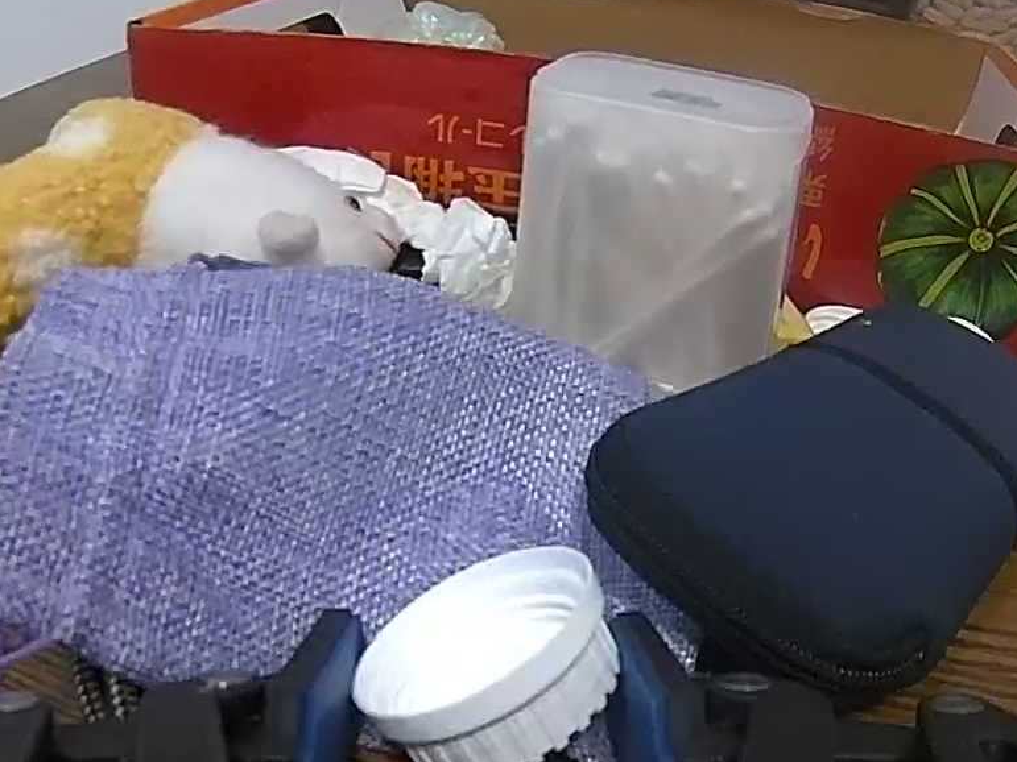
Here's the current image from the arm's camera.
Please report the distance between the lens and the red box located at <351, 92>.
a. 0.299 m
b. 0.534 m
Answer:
a. 0.299 m
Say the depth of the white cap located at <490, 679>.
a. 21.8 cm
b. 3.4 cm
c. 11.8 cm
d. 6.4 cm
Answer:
c. 11.8 cm
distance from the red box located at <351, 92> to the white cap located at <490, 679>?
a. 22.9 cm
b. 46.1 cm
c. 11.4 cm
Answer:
a. 22.9 cm
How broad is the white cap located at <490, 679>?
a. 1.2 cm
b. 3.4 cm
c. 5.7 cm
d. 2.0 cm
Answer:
b. 3.4 cm
